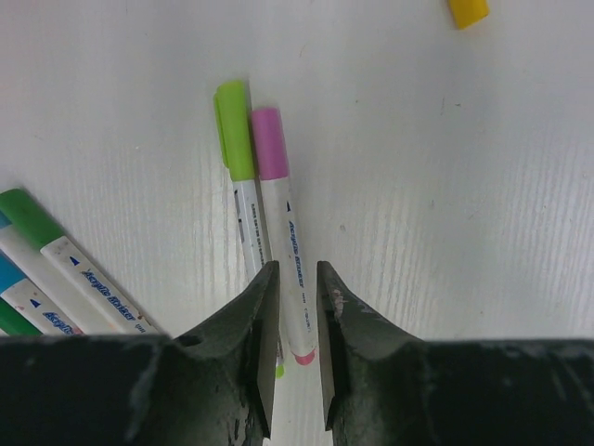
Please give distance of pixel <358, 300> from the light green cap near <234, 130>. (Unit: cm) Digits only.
9.4

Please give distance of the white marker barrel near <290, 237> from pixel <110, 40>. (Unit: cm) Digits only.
11.7

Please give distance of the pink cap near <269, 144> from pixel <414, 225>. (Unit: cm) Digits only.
7.8

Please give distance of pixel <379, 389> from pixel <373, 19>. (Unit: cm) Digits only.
15.5

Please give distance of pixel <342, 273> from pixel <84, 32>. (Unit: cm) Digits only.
15.9

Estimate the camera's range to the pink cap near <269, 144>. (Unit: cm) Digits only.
15.8

